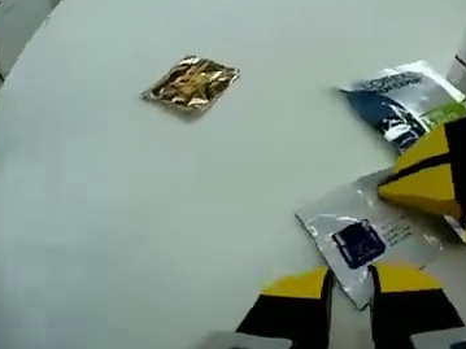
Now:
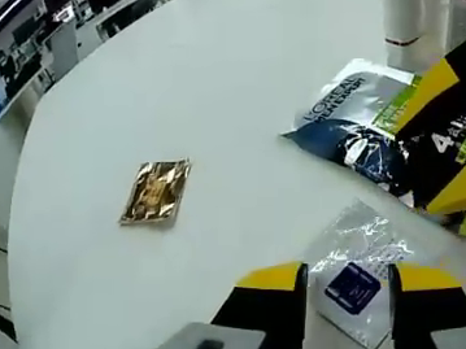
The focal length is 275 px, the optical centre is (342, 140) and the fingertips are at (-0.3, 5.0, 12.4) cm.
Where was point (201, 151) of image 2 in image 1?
[250, 69]
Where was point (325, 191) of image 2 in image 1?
[360, 151]
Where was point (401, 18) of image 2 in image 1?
out of view
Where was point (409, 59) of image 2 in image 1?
out of view
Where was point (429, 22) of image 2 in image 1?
out of view
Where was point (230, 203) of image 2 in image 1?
[266, 122]
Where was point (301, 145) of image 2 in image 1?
[352, 104]
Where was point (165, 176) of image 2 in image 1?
[208, 74]
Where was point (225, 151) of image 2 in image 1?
[276, 78]
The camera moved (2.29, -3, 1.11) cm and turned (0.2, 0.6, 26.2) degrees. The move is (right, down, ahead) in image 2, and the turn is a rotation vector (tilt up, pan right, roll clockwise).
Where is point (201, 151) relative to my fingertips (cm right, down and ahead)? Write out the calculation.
In image 1: (250, 69)
Lens distortion: too large to triangulate
Depth ≈ 21.0 cm
Right of the camera ≈ -11.8 cm
Down from the camera ≈ 0.9 cm
Offset = (right, down, depth) - fingertips = (-11.8, 0.9, 21.0) - (-0.3, 5.0, 12.4) = (-11.5, -4.1, 8.6) cm
Between the fingers? no
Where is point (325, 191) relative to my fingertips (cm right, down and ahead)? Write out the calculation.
In image 1: (360, 151)
Lens distortion: small
Corrected for the turn = (360, 151) rotated by (-0.2, -0.6, -26.2) degrees = (360, 143)
Disparity in y = 143 - 191 = -48 px
Pixels from centre = 143 - 140 = 3 px
Depth = (focal length · move down - pixels from centre · move ahead) / disparity = (275 · (-3) - 3 · 1.11) / (-48) = (-825 - 3.33) / (-48) = -828.33 / (-48) = 17.3 cm
Right of the camera = (x - centre x) · depth / focal length = (325 - 342) · 17.3 / 275 = -1.1 cm
Down from the camera = (y - centre y) · depth / focal length = (191 - 140) · 17.3 / 275 = 3.2 cm
Offset = (right, down, depth) - fingertips = (-1.1, 3.2, 17.3) - (-0.3, 5.0, 12.4) = (-0.8, -1.8, 4.9) cm
Between the fingers? no
